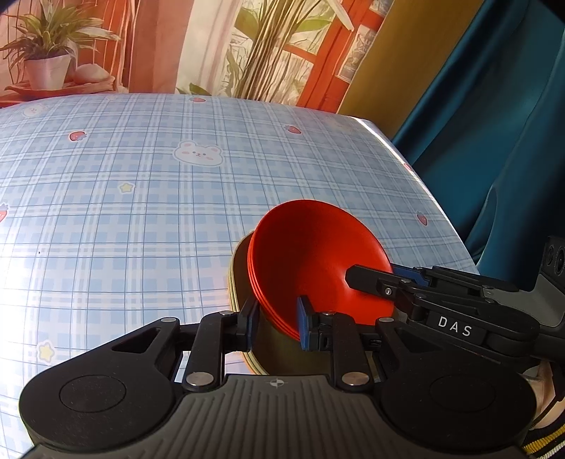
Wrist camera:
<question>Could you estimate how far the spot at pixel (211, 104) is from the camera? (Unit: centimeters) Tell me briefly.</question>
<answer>Close to 39.7 cm.</answer>
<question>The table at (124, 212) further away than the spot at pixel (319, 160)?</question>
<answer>No.</answer>
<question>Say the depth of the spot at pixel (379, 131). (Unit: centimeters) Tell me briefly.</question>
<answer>Estimated at 55.4 cm.</answer>
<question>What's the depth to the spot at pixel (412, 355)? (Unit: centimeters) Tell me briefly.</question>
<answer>Around 6.5 cm.</answer>
